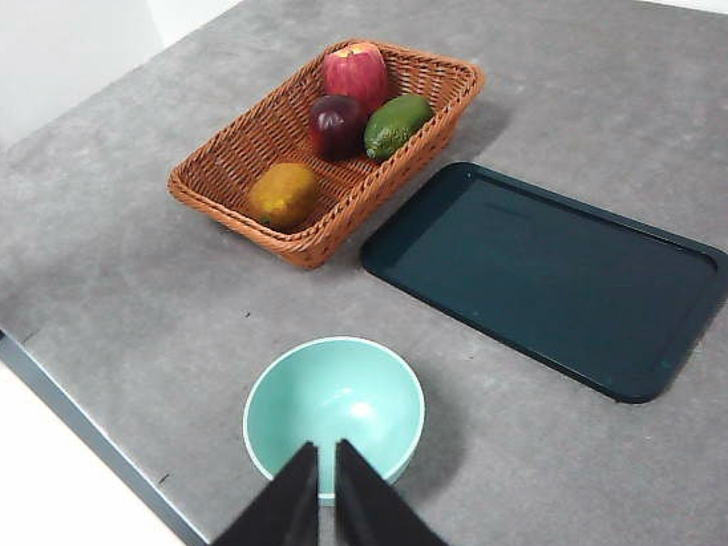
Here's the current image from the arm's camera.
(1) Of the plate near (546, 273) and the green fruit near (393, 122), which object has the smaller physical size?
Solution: green fruit
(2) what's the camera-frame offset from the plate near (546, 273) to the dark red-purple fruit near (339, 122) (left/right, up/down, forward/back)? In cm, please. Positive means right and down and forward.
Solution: [-16.8, -15.2, 8.9]
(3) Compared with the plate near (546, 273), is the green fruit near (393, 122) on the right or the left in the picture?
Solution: left
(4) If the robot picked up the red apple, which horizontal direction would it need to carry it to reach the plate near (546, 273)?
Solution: right
